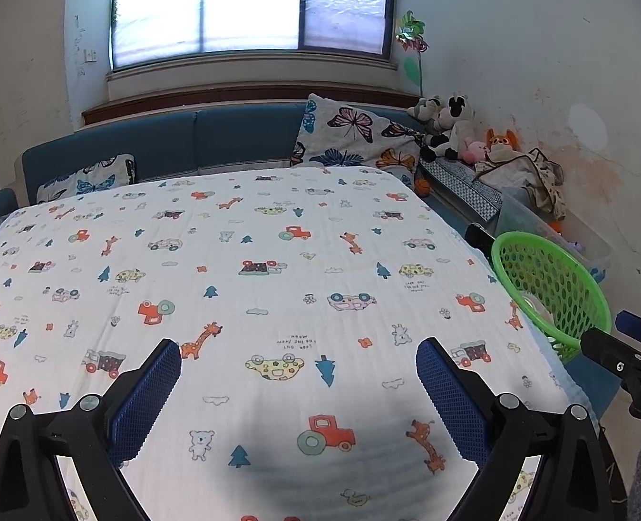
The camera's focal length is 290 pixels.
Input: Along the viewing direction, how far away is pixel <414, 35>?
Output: 45.8in
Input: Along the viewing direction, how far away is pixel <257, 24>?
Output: 58.5in
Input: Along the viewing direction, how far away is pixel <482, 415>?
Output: 2.5in
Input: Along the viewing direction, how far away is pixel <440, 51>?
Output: 50.8in
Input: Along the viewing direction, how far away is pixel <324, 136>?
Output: 47.0in
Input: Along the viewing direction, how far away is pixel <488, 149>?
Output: 43.2in
